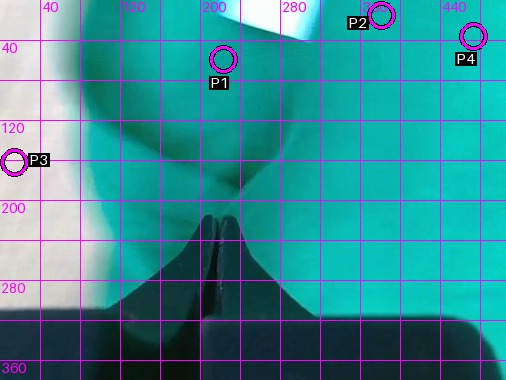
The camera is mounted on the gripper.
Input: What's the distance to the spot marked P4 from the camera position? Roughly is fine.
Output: The depth is 0.16 metres.
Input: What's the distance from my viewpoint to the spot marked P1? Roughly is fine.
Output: 0.17 metres or so.
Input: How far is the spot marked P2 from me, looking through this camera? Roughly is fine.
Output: It's about 0.16 metres away.
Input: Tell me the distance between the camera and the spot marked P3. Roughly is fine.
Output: Estimated at 0.20 metres.
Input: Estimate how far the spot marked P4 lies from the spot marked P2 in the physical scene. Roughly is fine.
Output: About 0.03 metres.
